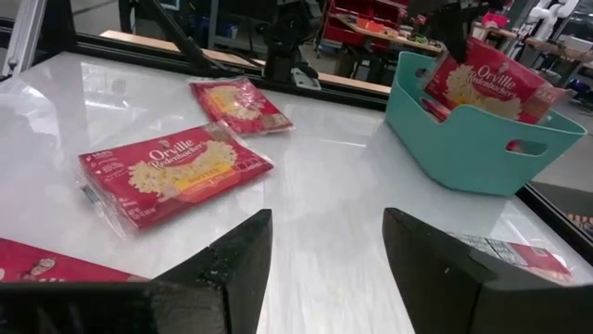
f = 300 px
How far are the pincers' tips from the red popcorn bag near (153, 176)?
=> 22.1 cm
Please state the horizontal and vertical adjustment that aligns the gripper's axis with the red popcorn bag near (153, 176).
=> left 14.5 cm, down 4.9 cm
